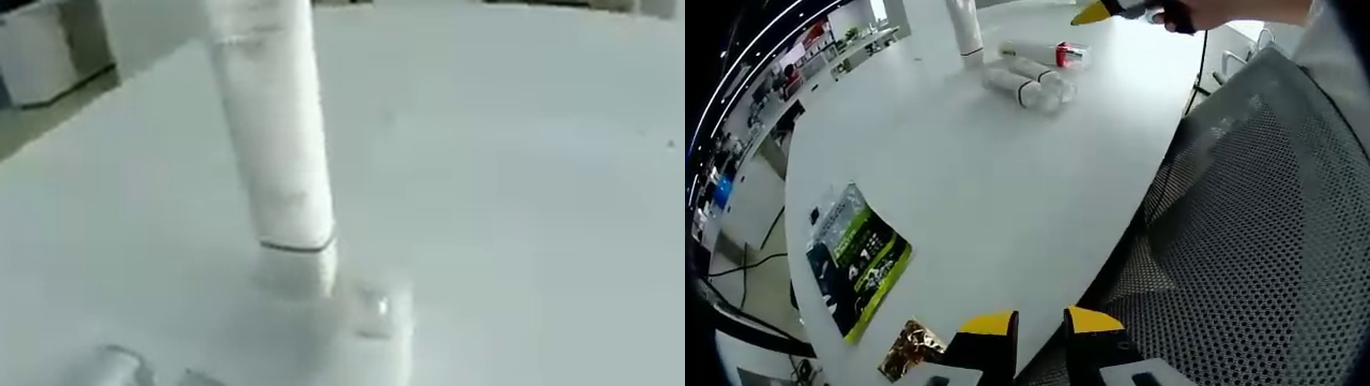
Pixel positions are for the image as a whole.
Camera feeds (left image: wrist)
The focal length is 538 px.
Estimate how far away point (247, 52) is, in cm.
23.0
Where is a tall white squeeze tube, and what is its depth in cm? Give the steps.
Location: (268, 98)
Edge pixels: (226, 126), (322, 116)
Size in pixels = √((322 − 226)² + (126 − 116)²) = 97 px
Actual size ≈ 4.7 cm
Distance = focal length × actual size / size in pixels = 538 × 4.7 / 97 = 26.1 cm
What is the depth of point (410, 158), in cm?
41.6
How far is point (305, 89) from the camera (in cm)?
23.6
